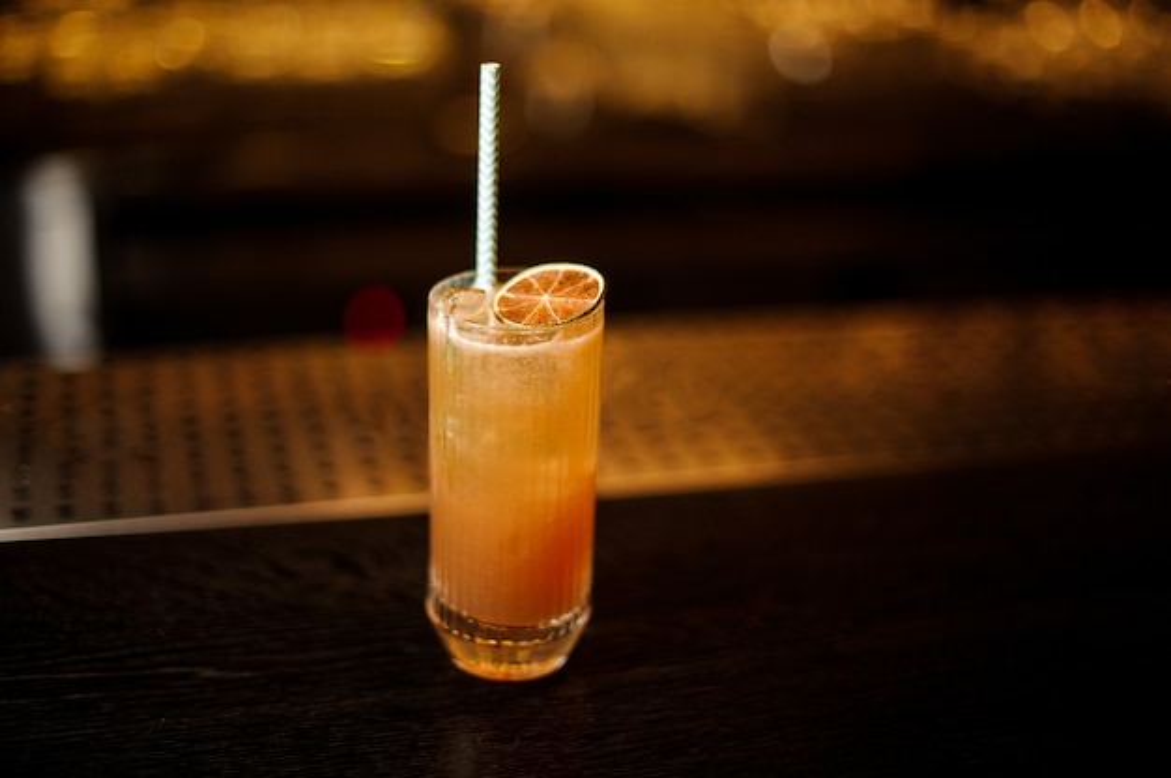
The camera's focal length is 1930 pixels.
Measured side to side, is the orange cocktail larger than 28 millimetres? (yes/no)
yes
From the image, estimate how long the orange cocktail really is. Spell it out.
one hundred fifty-one millimetres
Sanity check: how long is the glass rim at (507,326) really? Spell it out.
sixty-five millimetres
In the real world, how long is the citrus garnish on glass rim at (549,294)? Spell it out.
forty-two millimetres
